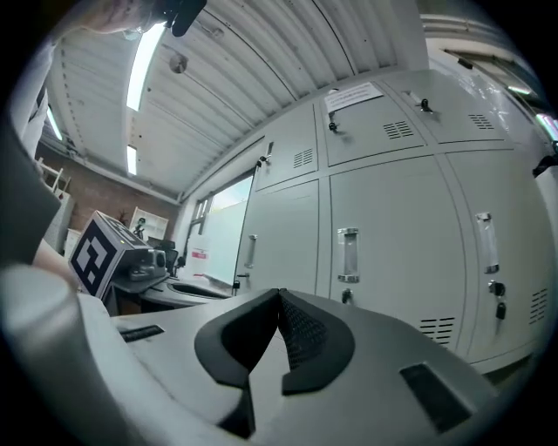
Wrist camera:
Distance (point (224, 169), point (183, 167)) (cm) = 134
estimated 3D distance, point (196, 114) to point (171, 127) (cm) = 60
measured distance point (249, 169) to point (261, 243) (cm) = 200
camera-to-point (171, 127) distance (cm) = 150
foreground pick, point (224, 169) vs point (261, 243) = point (261, 243)
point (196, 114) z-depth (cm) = 137
